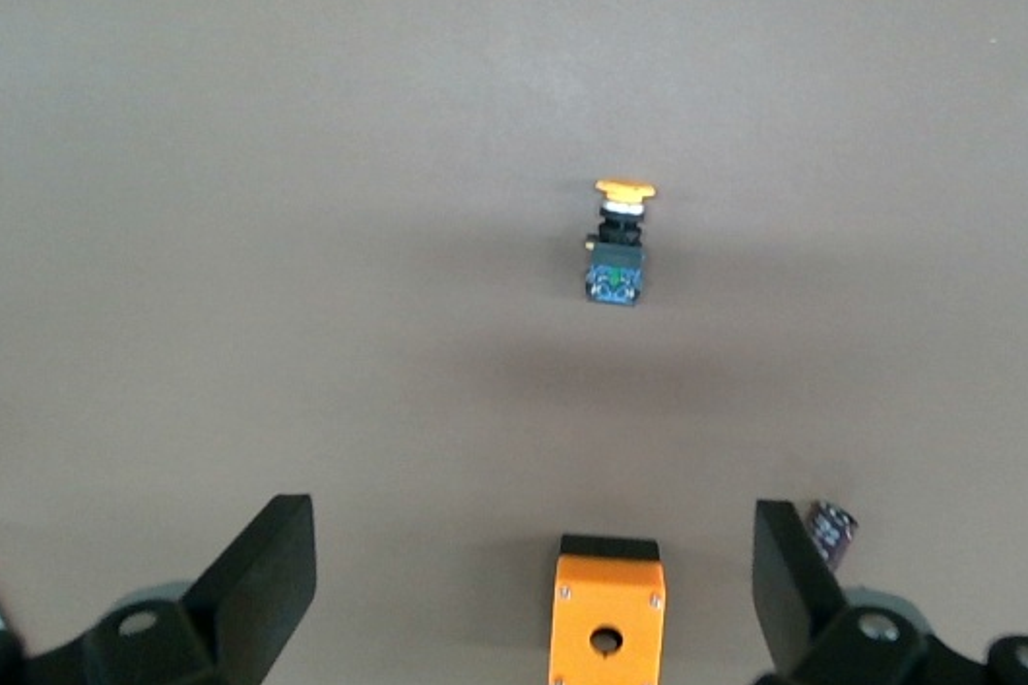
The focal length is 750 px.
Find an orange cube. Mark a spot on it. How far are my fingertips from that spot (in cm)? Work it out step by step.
Where the fingertips would meet: pixel (541, 518), depth ≈ 16.4 cm
Orange cube: pixel (608, 616), depth ≈ 48.3 cm
Forward = object depth - fingertip depth = 48.3 - 16.4 = 31.9 cm
Right of the fingertips ≈ 2.2 cm
Down from the fingertips ≈ 18.0 cm
Straight-line distance = sqrt(forward^2 + right^2 + down^2) = sqrt(31.9^2 + 2.2^2 + 18.0^2) = 36.7 cm
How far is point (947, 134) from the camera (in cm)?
50.2
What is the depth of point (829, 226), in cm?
51.2
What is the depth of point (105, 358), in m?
0.534
